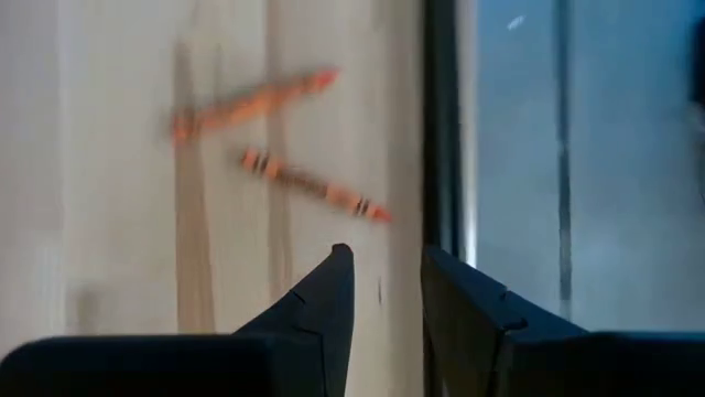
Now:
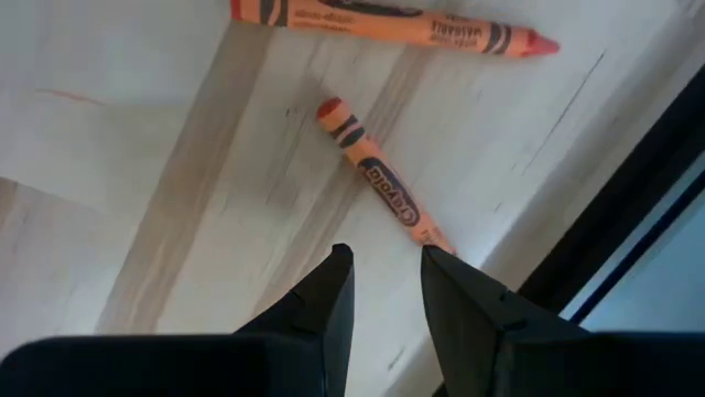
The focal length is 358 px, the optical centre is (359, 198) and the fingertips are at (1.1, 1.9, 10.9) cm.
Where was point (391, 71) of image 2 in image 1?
[266, 126]
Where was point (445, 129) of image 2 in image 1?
[312, 136]
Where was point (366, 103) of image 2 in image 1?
[262, 144]
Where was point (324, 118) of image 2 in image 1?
[245, 162]
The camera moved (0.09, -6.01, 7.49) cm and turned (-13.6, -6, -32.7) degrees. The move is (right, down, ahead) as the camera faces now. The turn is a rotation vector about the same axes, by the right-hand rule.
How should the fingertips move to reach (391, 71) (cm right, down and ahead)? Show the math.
In image 1: (266, 126)
Lens distortion: small
With the camera's turn undone = (266, 126) rotated by (13.6, 6, 32.7) degrees = (379, 5)
Shift in y = 5 - 71 = -66 px
Pixels from centre = 5 - 198 = -193 px
Depth = (focal length * move down - pixels from centre * move ahead) / shift = (358 * (-6.01) - (-193) * 7.49) / (-66) = (-2151.58 - (-1445.57)) / (-66) = -706.01 / (-66) = 10.7 cm
Right of the camera = (x - centre x) * depth / focal length = (391 - 359) * 10.7 / 358 = 1.0 cm
Down from the camera = (y - centre y) * depth / focal length = (71 - 198) * 10.7 / 358 = -3.8 cm
From the fingertips = (right, down, depth) - fingertips = (1.0, -3.8, 10.7) - (1.1, 1.9, 10.9) = (-0.1, -5.7, -0.2) cm
Between the fingers? no
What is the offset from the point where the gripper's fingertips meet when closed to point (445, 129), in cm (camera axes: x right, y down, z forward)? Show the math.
In image 1: (312, 136)
Lens distortion: small
With the camera's turn undone = (312, 136) rotated by (13.6, 6, 32.7) degrees = (415, 41)
Shift in y = 41 - 129 = -88 px
Pixels from centre = 41 - 198 = -157 px
Depth = (focal length * move down - pixels from centre * move ahead) / shift = (358 * (-6.01) - (-157) * 7.49) / (-88) = (-2151.58 - (-1175.93)) / (-88) = -975.65 / (-88) = 11.1 cm
Right of the camera = (x - centre x) * depth / focal length = (445 - 359) * 11.1 / 358 = 2.7 cm
Down from the camera = (y - centre y) * depth / focal length = (129 - 198) * 11.1 / 358 = -2.1 cm
From the fingertips = (right, down, depth) - fingertips = (2.7, -2.1, 11.1) - (1.1, 1.9, 10.9) = (1.6, -4.0, 0.2) cm
Between the fingers? no
